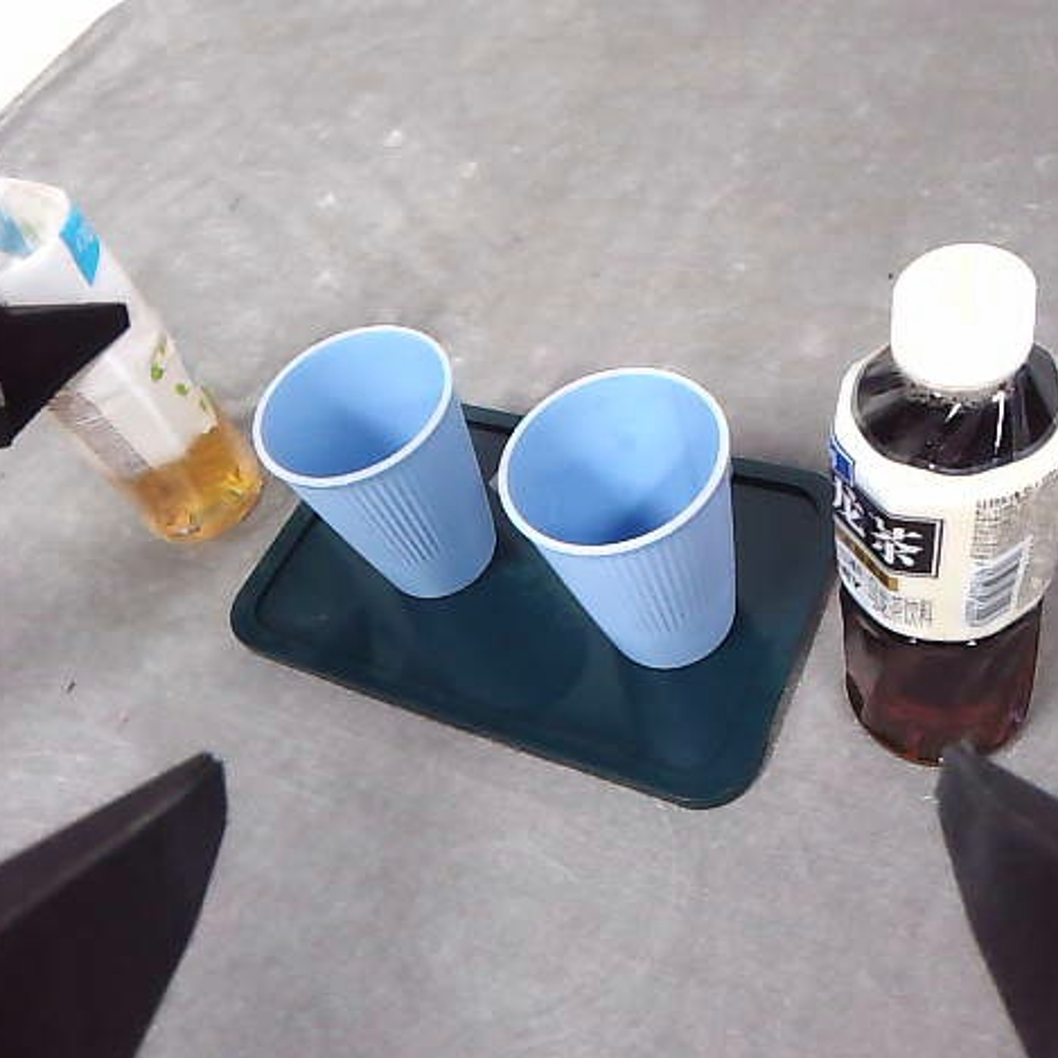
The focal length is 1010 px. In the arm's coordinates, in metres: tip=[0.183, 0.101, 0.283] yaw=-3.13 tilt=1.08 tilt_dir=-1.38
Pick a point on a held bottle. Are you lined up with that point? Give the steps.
Held bottle: pixel (145, 407)
Where the gripper would land, going straight down: below the image
Error right in the image ~ -0.249 m
Error up in the image ~ 0.276 m
Image right, in the arm's axes = (cos(yaw), sin(yaw)) = (cos(-3.13), sin(-3.13)) = (-1.000, -0.012)
Image up, in the arm's axes = (-sin(yaw), cos(yaw)) = (0.012, -1.000)
Move = error right * image right + error up * image up = -0.249 * (-1.000, -0.012) + 0.276 * (0.012, -1.000) = (0.252, -0.273) m
Target = tip + move = (0.183, 0.101) + (0.252, -0.273) = (0.435, -0.172) m
Length of the move = sqrt(0.252**2 + (-0.273)**2) = 0.372 m
Lined up (within 0.02 m)? 0.372 >= 0.02, so no
